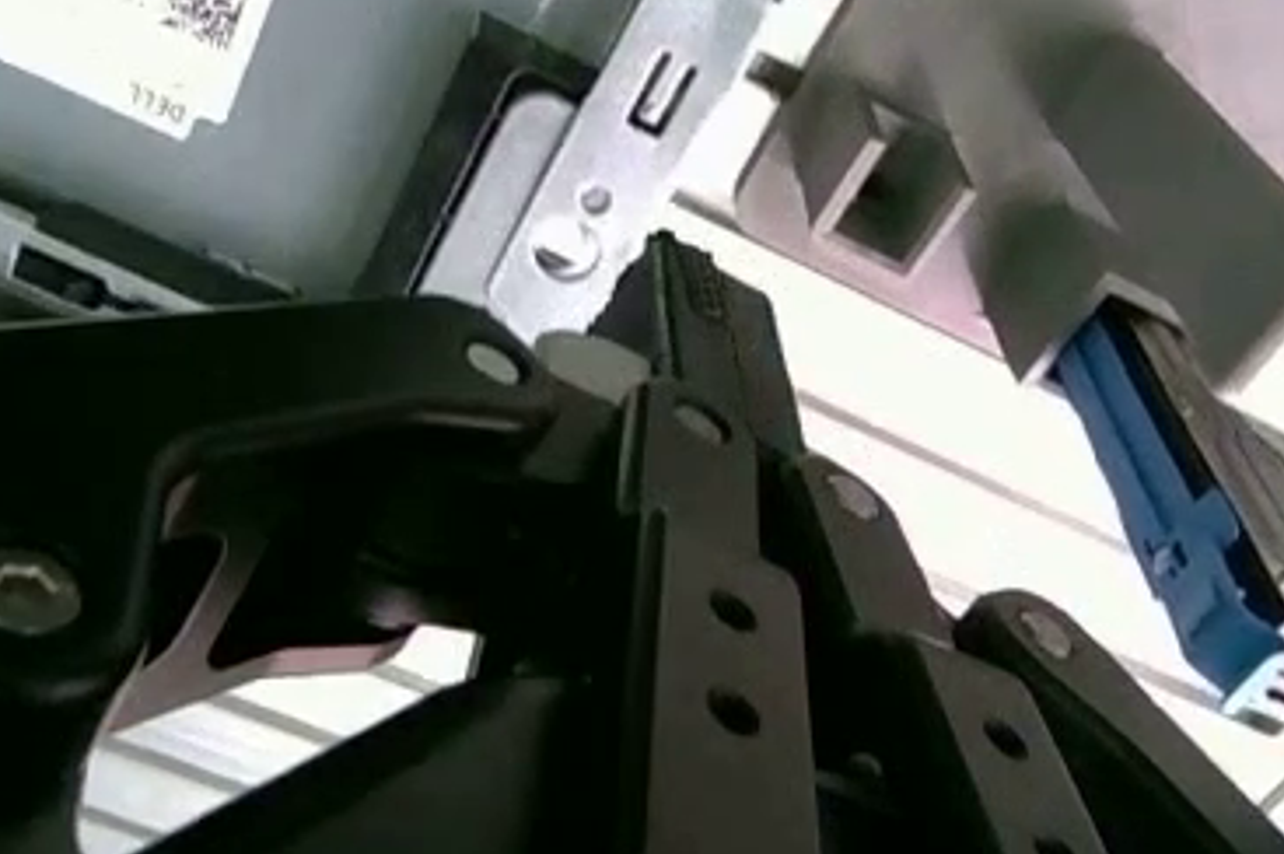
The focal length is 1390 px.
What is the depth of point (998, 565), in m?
0.440
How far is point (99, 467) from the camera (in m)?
0.085
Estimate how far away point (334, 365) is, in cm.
10.5
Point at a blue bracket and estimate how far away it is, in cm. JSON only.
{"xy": [1187, 530], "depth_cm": 27.7}
